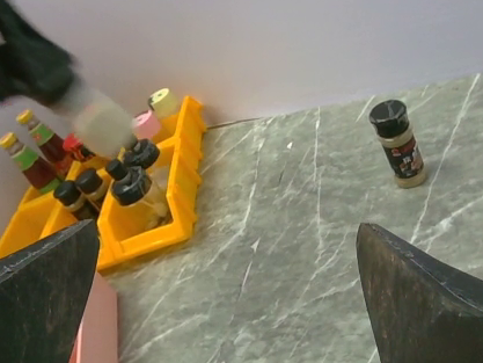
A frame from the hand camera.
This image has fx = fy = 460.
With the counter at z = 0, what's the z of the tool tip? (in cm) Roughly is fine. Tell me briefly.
The tool tip's height over the counter is 32cm.

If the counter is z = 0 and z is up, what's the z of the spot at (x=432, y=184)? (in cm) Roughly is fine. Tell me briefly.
Relative to the counter, the height of the spot at (x=432, y=184) is 0cm.

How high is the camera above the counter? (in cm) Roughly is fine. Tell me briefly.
The camera is 41cm above the counter.

